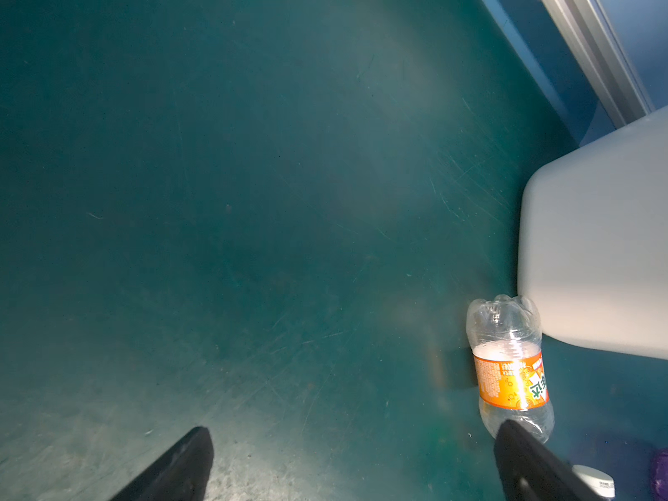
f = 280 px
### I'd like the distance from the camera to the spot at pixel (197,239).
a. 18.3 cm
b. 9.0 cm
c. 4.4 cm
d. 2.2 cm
a

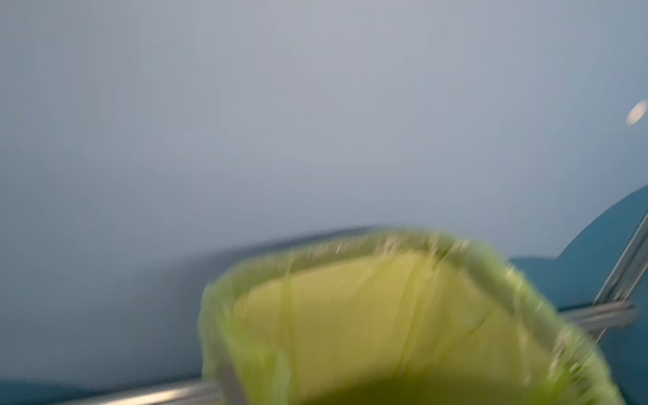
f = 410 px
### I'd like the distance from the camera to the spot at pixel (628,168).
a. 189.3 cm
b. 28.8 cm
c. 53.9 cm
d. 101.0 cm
c

